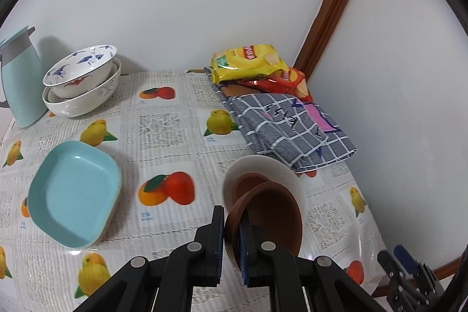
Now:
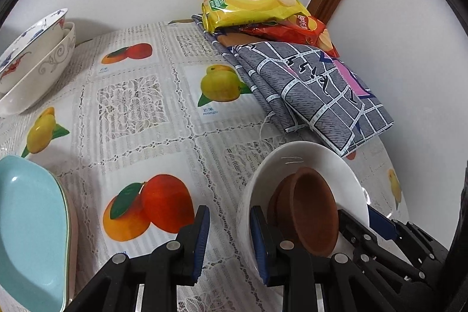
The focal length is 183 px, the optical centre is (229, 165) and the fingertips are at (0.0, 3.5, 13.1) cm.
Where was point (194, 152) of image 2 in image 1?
[199, 162]
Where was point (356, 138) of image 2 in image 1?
[316, 162]
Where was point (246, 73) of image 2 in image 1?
[236, 116]
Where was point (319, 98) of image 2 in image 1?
[283, 133]
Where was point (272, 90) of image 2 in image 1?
[250, 128]
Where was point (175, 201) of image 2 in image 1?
[186, 187]
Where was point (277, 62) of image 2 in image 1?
[256, 109]
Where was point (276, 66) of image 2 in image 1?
[254, 112]
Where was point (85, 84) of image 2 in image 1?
[128, 110]
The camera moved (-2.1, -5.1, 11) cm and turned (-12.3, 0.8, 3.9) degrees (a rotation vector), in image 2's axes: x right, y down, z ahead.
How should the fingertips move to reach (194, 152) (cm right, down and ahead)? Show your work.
In image 1: (199, 162)
Lens distortion: small
Without the rotation = (199, 162) rotated by (12.3, -0.8, -3.9) degrees = (194, 124)
Parallax in y = 124 - 152 = -28 px
Pixels from centre = 124 - 165 = -41 px
Depth = (focal length * move down - pixels from centre * move ahead) / parallax = (183 * (-5.1) - (-41) * 11) / (-28) = (-933.3 - (-451)) / (-28) = -482.3 / (-28) = 17.2 cm
Right of the camera = (x - centre x) * depth / focal length = (194 - 229) * 17.2 / 183 = -3.3 cm
Down from the camera = (y - centre y) * depth / focal length = (152 - 165) * 17.2 / 183 = -1.2 cm
Offset = (right, down, depth) - fingertips = (-3.3, -1.2, 17.2) - (0.0, 3.5, 13.1) = (-3.3, -4.7, 4.1) cm
Would closing now pinch that exact spot? no
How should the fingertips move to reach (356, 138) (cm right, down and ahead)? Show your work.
In image 1: (316, 162)
Lens distortion: too large to triangulate
Depth by eye ~ 21.8 cm
Right of the camera ~ 18.7 cm
Down from the camera ~ -3.9 cm
Offset = (right, down, depth) - fingertips = (18.7, -3.9, 21.8) - (0.0, 3.5, 13.1) = (18.7, -7.4, 8.7) cm
Would closing now pinch that exact spot? no
